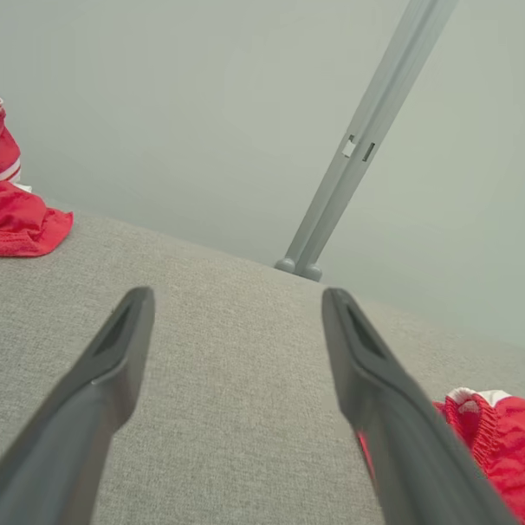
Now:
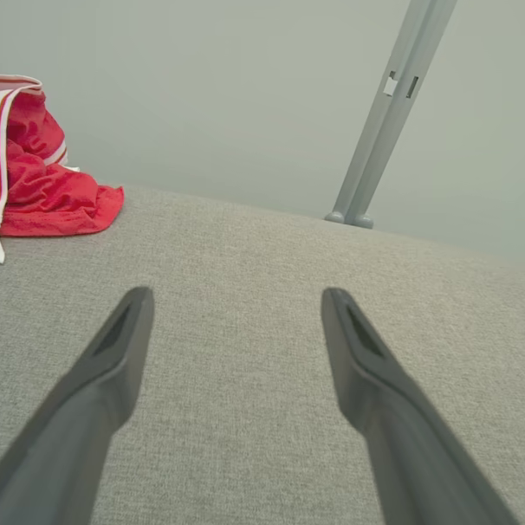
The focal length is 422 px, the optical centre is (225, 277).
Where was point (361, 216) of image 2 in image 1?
[311, 265]
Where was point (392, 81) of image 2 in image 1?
[351, 143]
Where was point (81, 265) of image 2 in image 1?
[15, 289]
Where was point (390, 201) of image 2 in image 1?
[339, 254]
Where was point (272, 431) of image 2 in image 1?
[185, 482]
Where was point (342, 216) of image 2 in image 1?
[293, 263]
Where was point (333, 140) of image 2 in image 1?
[290, 191]
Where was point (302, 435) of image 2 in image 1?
[215, 489]
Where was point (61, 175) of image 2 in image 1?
[9, 194]
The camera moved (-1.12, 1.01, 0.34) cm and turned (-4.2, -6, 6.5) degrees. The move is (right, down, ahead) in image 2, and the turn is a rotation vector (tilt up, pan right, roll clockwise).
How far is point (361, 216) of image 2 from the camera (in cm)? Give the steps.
In image 1: (311, 265)
Lens distortion: small
Corrected for the turn = (311, 265) rotated by (4.2, 6, -6.5) degrees = (355, 221)
Disparity in x = 355 - 361 = -6 px, too small to triangulate
Estimated depth ~ 79.4 cm
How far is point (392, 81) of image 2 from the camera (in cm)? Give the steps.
In image 1: (351, 143)
Lens distortion: small
Corrected for the turn = (351, 143) rotated by (4.2, 6, -6.5) degrees = (386, 85)
Disparity in x = 386 - 392 = -6 px, too small to triangulate
Estimated depth ~ 66.2 cm
